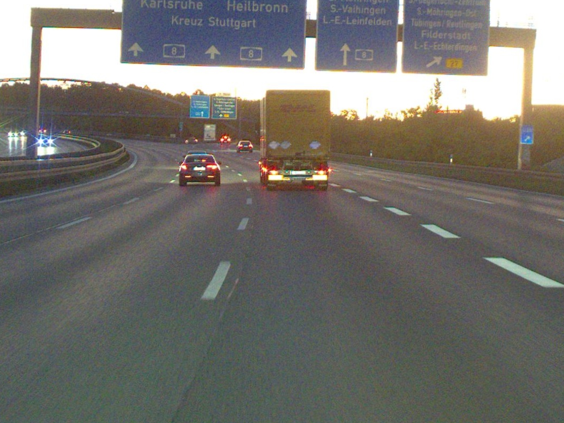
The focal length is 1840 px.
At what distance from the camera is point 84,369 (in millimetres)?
13011

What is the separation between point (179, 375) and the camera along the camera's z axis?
12704 millimetres

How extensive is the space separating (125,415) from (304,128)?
6078 centimetres

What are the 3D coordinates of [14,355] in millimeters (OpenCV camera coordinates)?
(-2005, 1076, 13845)

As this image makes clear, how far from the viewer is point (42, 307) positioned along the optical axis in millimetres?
18342

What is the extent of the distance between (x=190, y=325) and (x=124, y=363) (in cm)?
279

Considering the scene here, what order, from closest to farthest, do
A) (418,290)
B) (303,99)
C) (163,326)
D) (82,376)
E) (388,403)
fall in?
(388,403)
(82,376)
(163,326)
(418,290)
(303,99)

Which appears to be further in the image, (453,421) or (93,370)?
(93,370)

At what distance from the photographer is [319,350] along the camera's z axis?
1437 cm

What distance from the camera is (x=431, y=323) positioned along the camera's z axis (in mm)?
16652

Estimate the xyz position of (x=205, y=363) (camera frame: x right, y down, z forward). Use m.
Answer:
(-0.56, 1.11, 13.52)

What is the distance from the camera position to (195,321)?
16.7 m

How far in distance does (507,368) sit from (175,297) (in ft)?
21.8

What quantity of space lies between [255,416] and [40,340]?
4713mm

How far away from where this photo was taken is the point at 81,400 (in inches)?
453

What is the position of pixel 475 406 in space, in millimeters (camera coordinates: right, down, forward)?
(1179, 1177, 11279)

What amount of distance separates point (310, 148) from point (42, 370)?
58566 millimetres

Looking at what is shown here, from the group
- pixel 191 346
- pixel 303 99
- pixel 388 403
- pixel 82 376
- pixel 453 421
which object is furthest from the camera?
pixel 303 99

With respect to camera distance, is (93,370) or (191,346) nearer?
(93,370)

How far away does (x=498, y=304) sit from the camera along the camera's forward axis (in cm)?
1876

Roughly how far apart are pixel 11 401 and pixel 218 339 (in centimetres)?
389

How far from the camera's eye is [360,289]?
2073cm

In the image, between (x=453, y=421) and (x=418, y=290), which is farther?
(x=418, y=290)
